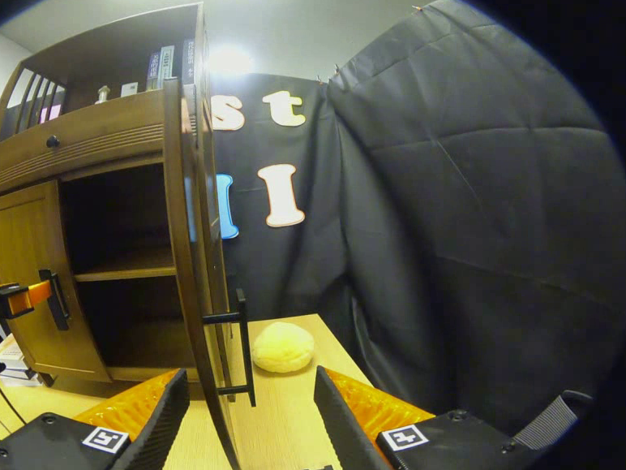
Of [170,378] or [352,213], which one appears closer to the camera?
[170,378]

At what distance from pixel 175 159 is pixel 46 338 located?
60.1cm

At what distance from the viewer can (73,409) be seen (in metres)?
0.278

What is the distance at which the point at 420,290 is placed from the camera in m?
0.841

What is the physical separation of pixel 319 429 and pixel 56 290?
0.604 m

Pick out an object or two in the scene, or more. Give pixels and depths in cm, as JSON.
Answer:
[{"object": "table", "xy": [281, 444], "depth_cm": 33.7}]

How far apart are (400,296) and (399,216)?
0.327m

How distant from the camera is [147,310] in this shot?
2.280 feet

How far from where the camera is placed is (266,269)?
113.4cm

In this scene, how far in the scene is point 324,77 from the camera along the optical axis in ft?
4.270

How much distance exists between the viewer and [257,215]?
1.115 metres

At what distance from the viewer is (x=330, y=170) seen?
124.2 centimetres

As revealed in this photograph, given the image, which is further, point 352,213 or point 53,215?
point 352,213

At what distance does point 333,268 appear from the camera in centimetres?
120.2

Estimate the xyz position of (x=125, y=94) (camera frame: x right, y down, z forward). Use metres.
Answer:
(-0.473, -0.475, 0.484)

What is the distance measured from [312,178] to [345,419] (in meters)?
1.216

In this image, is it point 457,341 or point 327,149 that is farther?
point 327,149

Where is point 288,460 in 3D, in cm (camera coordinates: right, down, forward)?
(-0.9, 44.5, 29.4)
